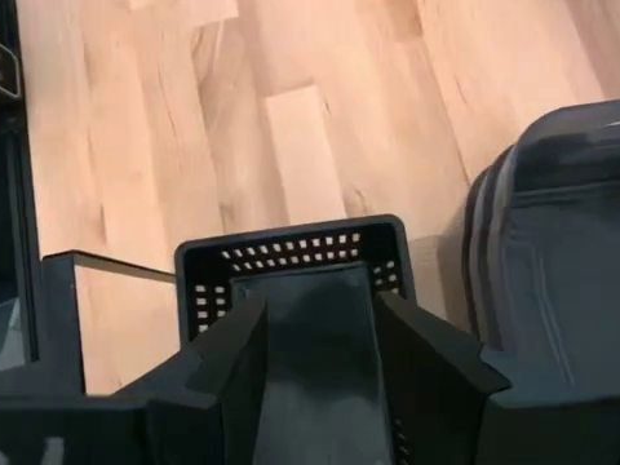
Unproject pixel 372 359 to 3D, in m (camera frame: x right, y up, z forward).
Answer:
(0.037, -0.076, 0.251)

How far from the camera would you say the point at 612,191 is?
0.28 metres

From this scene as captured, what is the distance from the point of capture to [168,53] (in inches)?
13.59

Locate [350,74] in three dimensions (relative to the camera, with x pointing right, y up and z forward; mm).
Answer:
(32, 125, 334)

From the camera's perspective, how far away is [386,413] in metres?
0.24

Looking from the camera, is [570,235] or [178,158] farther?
[178,158]

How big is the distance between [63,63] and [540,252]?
40.5 centimetres

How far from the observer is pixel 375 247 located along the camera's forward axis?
231mm

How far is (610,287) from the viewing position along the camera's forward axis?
28.3 cm

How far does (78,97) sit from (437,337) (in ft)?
1.21

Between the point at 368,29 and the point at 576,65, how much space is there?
16.0cm

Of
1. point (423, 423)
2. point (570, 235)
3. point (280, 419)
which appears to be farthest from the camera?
point (570, 235)

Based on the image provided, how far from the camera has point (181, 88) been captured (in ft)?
1.11

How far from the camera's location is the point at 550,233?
29.1 centimetres

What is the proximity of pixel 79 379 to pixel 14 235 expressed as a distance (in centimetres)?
25.9

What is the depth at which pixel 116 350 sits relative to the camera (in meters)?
0.30

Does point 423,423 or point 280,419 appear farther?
point 280,419

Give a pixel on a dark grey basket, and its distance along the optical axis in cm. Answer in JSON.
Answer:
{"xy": [601, 260], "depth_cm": 28.6}
